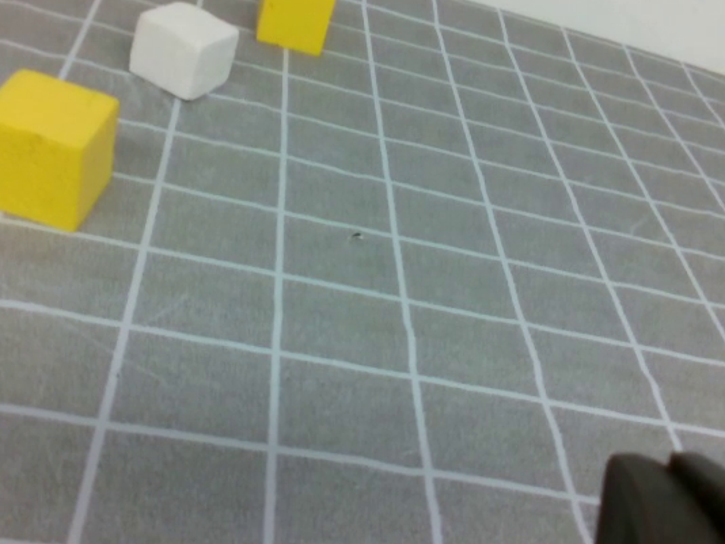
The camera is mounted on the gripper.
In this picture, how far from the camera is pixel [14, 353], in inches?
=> Around 8.6 inches.
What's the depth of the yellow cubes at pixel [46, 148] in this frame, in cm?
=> The depth is 23.8 centimeters.
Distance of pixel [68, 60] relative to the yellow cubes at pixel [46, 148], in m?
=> My estimate is 0.103 meters.
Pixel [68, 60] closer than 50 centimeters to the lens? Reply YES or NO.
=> YES.
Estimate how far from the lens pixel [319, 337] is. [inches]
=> The depth is 10.3 inches.
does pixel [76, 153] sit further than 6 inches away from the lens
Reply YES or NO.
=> YES.
